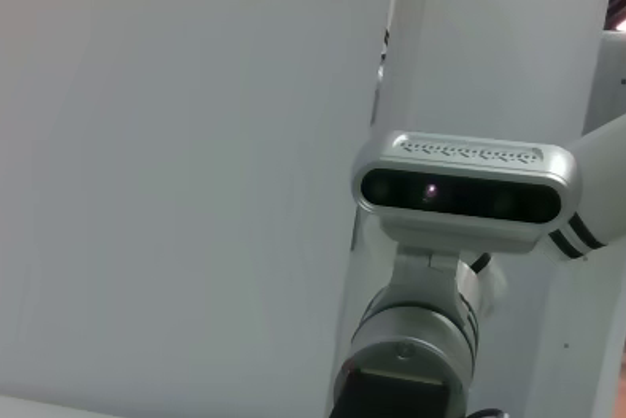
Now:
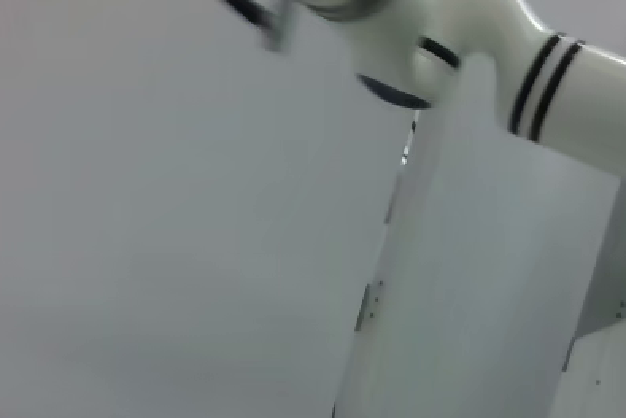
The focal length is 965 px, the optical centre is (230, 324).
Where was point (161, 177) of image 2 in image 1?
[133, 117]
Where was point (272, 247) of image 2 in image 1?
[256, 176]
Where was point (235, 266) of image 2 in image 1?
[221, 200]
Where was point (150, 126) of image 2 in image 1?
[114, 64]
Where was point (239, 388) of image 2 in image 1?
[240, 323]
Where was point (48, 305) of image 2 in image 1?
[35, 263]
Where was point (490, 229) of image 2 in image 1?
[475, 130]
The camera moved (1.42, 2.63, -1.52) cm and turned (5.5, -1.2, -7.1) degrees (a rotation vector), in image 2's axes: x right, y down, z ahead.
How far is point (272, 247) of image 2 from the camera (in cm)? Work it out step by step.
In image 1: (256, 176)
Lens distortion: small
Corrected for the turn = (256, 176) rotated by (-5.5, 1.2, 7.1) degrees = (288, 275)
Shift in y = 275 - 247 = 28 px
Pixels from centre = 275 - 324 = -49 px
Depth = (focal length × move down - pixels from centre × move ahead) / shift = (965 × 2.63 - (-49) × (-1.52)) / 28 = (2537.95 - 74.48) / 28 = 2463.47 / 28 = 88.0 cm
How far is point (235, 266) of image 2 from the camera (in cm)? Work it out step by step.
In image 1: (221, 200)
Lens distortion: small
Corrected for the turn = (221, 200) rotated by (-5.5, 1.2, 7.1) degrees = (251, 294)
Shift in y = 294 - 266 = 28 px
Pixels from centre = 294 - 324 = -30 px
Depth = (focal length × move down - pixels from centre × move ahead) / shift = (965 × 2.63 - (-30) × (-1.52)) / 28 = (2537.95 - 45.6) / 28 = 2492.35 / 28 = 89.0 cm
